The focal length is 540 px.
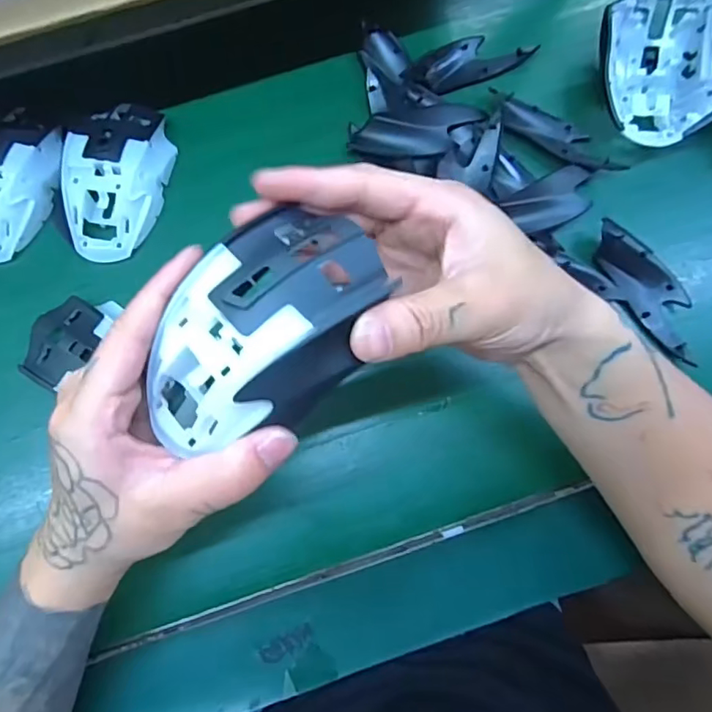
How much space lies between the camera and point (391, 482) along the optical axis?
344mm

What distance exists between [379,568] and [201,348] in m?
0.192

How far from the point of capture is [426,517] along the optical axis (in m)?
0.343

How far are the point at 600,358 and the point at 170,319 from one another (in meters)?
0.187

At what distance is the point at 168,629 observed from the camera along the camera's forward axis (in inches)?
12.30

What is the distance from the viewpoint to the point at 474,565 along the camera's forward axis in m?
0.342

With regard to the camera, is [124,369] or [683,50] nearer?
[124,369]

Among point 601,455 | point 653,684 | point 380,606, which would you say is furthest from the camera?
point 653,684

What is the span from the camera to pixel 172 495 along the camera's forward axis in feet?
0.666

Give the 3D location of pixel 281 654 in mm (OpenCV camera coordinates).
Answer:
(-45, 168, 312)

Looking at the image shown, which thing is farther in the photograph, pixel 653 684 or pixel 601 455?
pixel 653 684

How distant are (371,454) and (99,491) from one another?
180 millimetres

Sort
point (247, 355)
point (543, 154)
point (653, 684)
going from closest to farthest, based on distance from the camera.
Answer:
point (247, 355) → point (543, 154) → point (653, 684)

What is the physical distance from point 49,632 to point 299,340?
6.66 inches

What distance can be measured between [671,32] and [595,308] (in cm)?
28.0

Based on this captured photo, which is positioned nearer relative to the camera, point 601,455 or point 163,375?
point 163,375

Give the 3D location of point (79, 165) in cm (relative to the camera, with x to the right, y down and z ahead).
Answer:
(-18.1, -12.4, 32.2)

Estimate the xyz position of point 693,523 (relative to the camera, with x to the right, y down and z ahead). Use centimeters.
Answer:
(15.1, 7.6, 28.5)

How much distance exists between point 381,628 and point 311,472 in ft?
0.307

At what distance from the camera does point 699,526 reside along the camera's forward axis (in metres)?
0.284

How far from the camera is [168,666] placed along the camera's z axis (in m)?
0.304

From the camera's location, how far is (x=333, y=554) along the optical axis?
1.097 feet

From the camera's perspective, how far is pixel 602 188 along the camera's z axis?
394 millimetres
